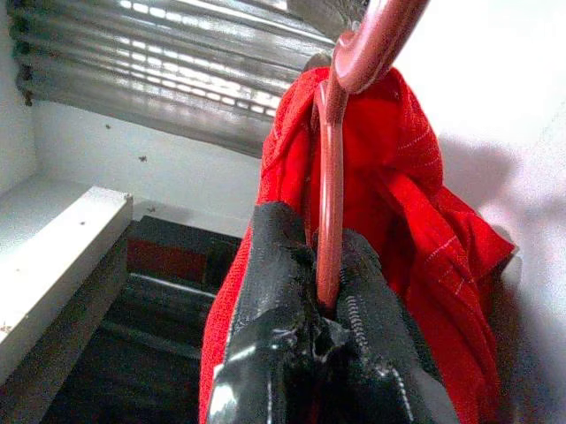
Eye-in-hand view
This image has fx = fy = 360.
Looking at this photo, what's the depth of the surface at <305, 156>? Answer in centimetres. approximately 11.5 cm
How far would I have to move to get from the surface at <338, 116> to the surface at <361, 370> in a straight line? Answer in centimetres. approximately 4.8 cm
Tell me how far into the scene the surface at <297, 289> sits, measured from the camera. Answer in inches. approximately 2.4 in
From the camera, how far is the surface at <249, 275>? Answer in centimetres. approximately 6.7 cm
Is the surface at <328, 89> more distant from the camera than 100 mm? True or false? false
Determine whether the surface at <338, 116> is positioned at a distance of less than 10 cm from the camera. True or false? true
